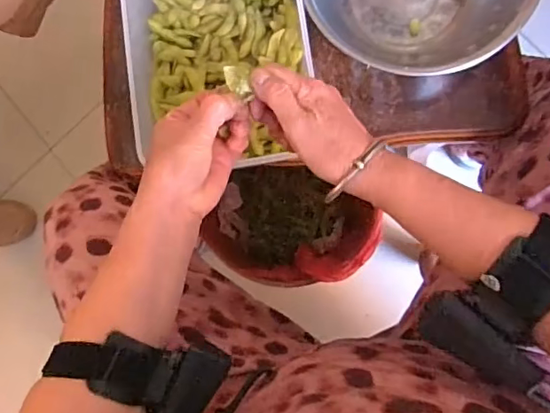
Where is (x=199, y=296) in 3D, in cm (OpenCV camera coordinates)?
(-7.3, 8.2, 49.1)

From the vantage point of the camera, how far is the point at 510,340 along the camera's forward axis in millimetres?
325

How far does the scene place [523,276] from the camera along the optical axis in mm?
307

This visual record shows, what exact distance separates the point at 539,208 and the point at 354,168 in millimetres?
195

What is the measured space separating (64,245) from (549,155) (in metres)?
0.439

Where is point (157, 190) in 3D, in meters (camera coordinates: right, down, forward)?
(-0.081, -0.012, 0.344)

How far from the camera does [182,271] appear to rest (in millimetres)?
359

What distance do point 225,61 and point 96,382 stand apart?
1.059 feet

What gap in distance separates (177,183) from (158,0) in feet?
0.903

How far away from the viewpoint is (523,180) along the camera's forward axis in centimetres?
47.0

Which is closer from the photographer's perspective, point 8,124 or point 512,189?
point 512,189

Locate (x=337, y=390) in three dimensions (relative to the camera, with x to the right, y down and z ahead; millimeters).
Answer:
(39, 118, 354)

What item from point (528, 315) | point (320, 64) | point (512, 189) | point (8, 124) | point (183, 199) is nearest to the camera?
point (528, 315)

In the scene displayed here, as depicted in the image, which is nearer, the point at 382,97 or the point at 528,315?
the point at 528,315

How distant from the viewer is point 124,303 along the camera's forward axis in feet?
1.084

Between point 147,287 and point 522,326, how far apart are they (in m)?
0.229

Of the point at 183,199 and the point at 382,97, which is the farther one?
the point at 382,97

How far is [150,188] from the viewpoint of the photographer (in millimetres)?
346

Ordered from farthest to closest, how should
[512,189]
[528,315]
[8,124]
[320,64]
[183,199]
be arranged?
[8,124] > [320,64] > [512,189] > [183,199] > [528,315]

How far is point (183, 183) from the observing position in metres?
0.354

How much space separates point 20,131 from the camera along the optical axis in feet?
3.890

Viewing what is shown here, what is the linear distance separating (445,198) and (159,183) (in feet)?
0.615

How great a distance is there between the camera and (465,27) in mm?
491
